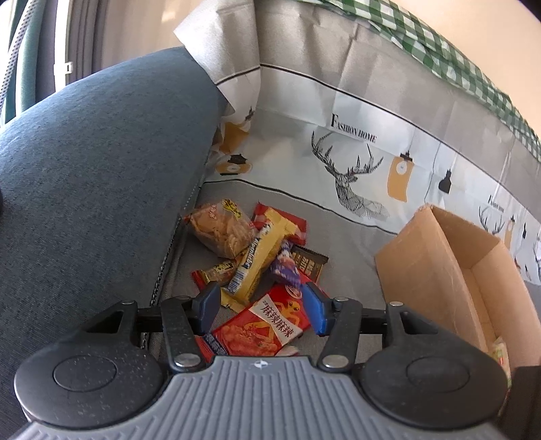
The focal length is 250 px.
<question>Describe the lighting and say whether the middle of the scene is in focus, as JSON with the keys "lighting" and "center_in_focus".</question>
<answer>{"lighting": "bright and fairly even", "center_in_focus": true}</answer>
<question>Depth estimate for the red bag near <260, 325>, please.</question>
<answer>23.2 centimeters</answer>
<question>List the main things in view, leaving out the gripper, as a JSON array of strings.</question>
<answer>["blue-grey padded sofa side", "pale cloth with a deer print", "group of colorful wrapped packets", "open cardboard box", "green and white checked fabric"]</answer>
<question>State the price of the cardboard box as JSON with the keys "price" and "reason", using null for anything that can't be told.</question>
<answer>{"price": null, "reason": "The photo doesn't show what the box cost, so I can't tell."}</answer>
<question>How far off is the red bag near <260, 325> from the blue cushion near <94, 162>?</question>
<answer>19.9 centimeters</answer>
<question>Is the blue cushion near <94, 162> further back in the scene than the grey sofa seat near <344, 267>? Return a boolean.</question>
<answer>false</answer>
